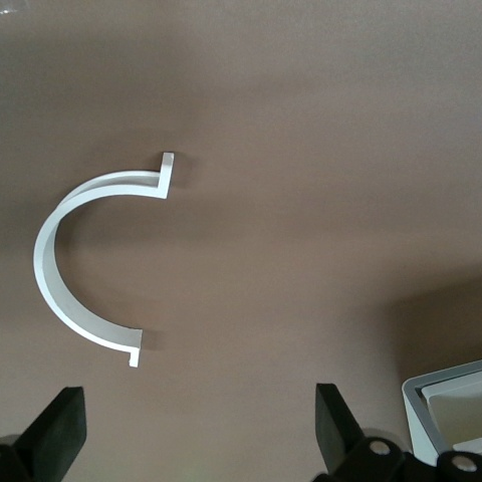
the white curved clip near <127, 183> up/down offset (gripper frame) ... 4 inches up
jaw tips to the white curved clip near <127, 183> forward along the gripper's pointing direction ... 5 inches
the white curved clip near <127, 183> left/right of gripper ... Left
